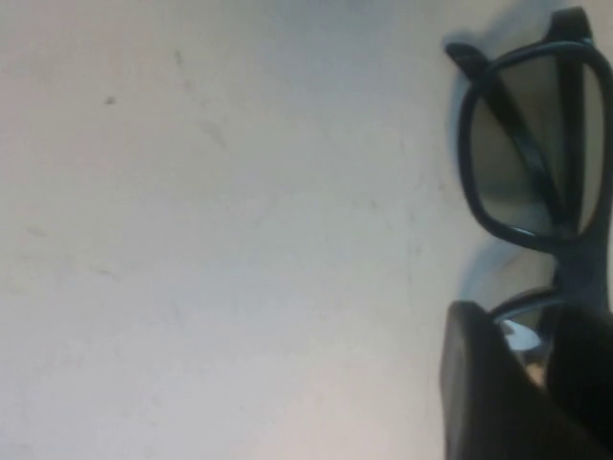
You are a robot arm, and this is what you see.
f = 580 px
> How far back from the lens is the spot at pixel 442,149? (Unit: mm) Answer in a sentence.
The distance from the camera to the spot at pixel 442,149 is 211 mm.
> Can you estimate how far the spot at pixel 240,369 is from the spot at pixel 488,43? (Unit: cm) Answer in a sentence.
The straight-line distance between the spot at pixel 488,43 and the spot at pixel 240,369 is 14.8 cm.
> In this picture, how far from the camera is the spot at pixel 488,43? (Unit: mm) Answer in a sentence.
Looking through the camera, the spot at pixel 488,43 is about 207 mm away.
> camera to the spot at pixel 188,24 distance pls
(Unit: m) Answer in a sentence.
The estimated depth of the spot at pixel 188,24 from the camera is 0.188 m.
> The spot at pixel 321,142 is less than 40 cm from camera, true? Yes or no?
yes
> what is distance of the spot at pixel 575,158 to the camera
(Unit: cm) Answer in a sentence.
Along the camera's viewing axis, the spot at pixel 575,158 is 21.7 cm out.
